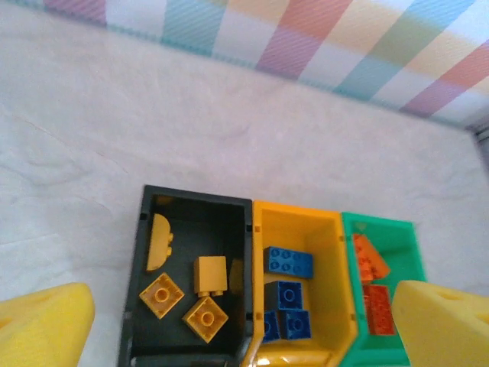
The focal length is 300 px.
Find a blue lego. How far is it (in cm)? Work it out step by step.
Location: (280, 260)
Opposite edges: (286, 273), (290, 250)
Span in pixels = sqrt((290 - 286)**2 + (273 - 250)**2) = 23 px
True span ~ 3.0 cm
Depth = focal length * true span / span in pixels = 300 * 3.0 / 23 = 39.1 cm
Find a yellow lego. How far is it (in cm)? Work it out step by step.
Location: (206, 317)
Opposite edges: (193, 306), (218, 330)
Span in pixels = sqrt((218 - 193)**2 + (330 - 306)**2) = 35 px
True span ~ 3.5 cm
Depth = focal length * true span / span in pixels = 300 * 3.5 / 35 = 30.0 cm
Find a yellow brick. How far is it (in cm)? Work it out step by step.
Location: (209, 267)
Opposite edges: (210, 256), (210, 292)
Span in pixels = 292 - 256 = 36 px
True span ~ 3.9 cm
Depth = focal length * true span / span in pixels = 300 * 3.9 / 36 = 32.5 cm
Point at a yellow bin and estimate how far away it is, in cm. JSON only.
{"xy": [311, 231], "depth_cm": 41.1}
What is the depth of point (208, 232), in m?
0.389
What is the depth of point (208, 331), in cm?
31.1
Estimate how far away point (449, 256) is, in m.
0.526
